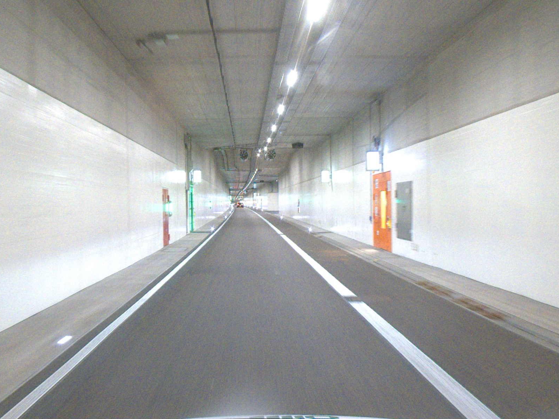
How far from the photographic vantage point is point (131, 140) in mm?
14148

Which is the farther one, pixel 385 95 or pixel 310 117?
pixel 310 117

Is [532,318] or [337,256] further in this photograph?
[337,256]

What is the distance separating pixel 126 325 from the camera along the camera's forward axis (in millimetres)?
7032

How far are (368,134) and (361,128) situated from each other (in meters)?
1.43

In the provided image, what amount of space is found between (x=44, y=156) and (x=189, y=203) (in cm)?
2065

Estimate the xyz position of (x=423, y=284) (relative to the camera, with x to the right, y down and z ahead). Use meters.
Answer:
(2.87, 1.41, 11.31)

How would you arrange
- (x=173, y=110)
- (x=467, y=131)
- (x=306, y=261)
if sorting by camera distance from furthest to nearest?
1. (x=173, y=110)
2. (x=306, y=261)
3. (x=467, y=131)

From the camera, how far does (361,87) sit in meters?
17.9

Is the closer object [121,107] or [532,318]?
[532,318]

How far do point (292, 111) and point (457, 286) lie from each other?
493 inches

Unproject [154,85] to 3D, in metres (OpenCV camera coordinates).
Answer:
(-3.72, -3.53, 16.69)

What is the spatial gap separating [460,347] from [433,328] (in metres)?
0.89

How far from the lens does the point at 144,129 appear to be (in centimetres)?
1595

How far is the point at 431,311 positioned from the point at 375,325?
1.42m

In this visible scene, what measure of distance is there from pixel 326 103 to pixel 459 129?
364 inches

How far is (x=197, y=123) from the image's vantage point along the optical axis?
25.1 meters

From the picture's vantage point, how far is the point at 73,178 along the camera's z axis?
30.9 ft

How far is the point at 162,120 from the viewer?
19498mm

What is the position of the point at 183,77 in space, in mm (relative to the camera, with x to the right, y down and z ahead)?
(-2719, -3580, 15983)

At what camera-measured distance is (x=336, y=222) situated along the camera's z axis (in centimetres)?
2880

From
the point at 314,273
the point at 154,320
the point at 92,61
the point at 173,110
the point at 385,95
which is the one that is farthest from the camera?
the point at 173,110

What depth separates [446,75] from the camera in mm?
12913
